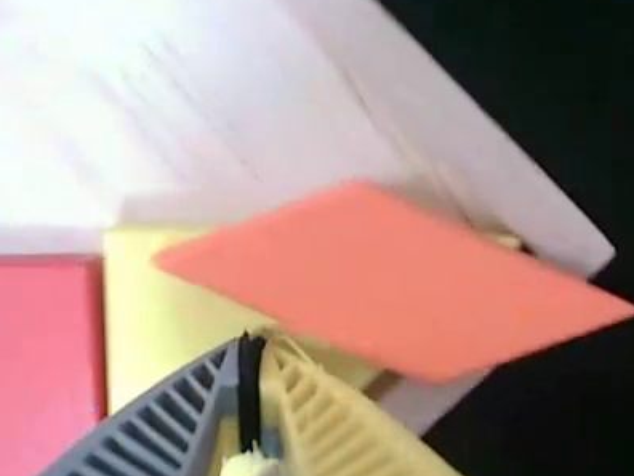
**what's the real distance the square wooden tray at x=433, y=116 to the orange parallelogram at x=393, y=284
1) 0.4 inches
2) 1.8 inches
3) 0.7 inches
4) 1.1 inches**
4)

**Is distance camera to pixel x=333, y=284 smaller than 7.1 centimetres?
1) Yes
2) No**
2)

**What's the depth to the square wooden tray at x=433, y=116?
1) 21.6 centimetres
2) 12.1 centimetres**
2)

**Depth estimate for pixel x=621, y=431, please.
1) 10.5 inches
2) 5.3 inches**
2)

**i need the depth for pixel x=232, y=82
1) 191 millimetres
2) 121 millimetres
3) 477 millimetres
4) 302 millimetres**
2)

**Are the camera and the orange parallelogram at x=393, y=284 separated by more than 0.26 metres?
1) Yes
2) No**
2)

